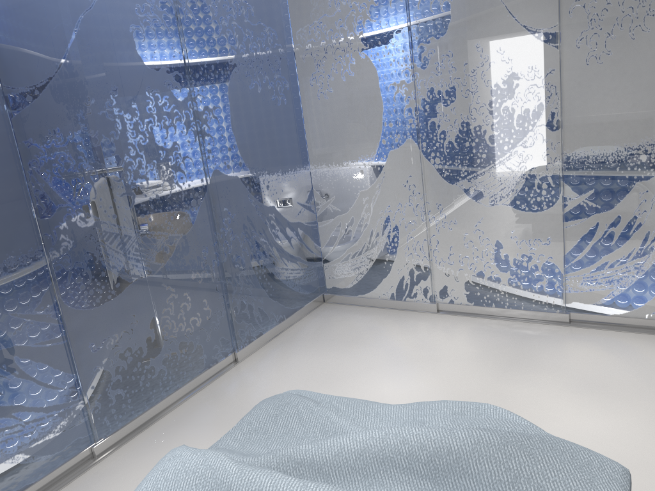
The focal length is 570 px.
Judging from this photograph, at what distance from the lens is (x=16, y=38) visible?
2.37 meters

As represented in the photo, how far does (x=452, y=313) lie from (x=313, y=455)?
7.88 ft

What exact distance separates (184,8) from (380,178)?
162 cm

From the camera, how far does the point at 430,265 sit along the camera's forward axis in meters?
3.88

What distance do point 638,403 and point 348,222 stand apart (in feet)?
7.10

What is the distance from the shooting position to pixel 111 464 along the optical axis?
2715 mm

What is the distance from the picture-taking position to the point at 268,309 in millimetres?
3850

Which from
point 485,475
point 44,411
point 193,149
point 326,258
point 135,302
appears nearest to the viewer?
point 485,475

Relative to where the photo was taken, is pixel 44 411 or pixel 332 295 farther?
pixel 332 295

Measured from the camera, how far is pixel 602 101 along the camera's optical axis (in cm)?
311

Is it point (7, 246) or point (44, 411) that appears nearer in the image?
point (7, 246)

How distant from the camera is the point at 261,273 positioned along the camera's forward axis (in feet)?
12.4

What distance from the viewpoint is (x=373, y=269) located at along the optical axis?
4.13 meters

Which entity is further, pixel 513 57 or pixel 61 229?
pixel 513 57

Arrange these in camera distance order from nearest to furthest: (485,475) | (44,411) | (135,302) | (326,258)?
(485,475), (44,411), (135,302), (326,258)

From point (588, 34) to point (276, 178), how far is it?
2.06 meters

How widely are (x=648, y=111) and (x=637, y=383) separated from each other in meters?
1.42

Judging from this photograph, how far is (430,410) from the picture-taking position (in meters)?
1.91

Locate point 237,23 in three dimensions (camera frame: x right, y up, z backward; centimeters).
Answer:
(-55, 137, -350)

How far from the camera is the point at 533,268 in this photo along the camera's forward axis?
3545 mm

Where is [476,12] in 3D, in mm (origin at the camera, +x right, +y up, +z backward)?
(862, 1351, -3288)

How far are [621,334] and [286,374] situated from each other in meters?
1.98

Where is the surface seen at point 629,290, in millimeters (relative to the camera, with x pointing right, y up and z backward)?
(1764, -264, -3317)
